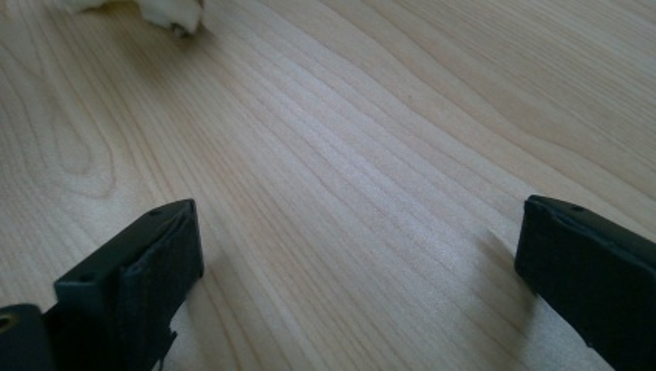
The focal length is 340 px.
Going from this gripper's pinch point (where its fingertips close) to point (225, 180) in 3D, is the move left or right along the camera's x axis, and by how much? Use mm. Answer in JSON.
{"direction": "left", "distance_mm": 42}

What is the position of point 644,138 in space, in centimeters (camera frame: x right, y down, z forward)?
(11.1, -1.6, 11.7)

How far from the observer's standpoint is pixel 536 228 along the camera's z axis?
0.077m

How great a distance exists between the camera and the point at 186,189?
10.8 cm

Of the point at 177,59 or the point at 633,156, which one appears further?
the point at 177,59

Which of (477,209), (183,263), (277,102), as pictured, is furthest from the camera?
(277,102)

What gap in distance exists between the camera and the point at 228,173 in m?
0.111

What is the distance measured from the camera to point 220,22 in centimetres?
14.7

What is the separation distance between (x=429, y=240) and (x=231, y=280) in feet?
0.193

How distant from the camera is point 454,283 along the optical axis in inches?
3.71

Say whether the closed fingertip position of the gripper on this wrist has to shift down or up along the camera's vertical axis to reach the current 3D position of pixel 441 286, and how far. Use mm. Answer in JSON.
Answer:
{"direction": "down", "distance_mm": 22}

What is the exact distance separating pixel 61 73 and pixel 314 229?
4.78 inches

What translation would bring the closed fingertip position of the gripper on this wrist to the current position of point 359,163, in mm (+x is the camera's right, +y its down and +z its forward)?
(2, -14, 0)

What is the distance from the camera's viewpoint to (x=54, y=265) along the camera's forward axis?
97 millimetres

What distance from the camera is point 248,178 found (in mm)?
110

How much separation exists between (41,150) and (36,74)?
4.0 centimetres

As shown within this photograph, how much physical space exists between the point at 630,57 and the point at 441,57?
0.076 m

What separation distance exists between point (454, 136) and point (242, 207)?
7.6cm

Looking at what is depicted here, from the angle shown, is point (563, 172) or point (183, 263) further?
point (563, 172)

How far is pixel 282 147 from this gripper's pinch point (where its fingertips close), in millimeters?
31

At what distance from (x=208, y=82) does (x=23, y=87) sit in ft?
0.234

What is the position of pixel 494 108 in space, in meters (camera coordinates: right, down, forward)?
(0.062, -0.028, 0.124)

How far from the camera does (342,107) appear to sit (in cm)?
12.4

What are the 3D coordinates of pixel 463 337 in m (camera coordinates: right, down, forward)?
(0.036, 0.040, 0.088)

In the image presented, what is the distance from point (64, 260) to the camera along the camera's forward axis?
3.85 inches

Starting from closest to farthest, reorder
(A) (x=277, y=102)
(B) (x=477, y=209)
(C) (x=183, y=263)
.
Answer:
(C) (x=183, y=263) → (B) (x=477, y=209) → (A) (x=277, y=102)

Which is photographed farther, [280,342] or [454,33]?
[454,33]
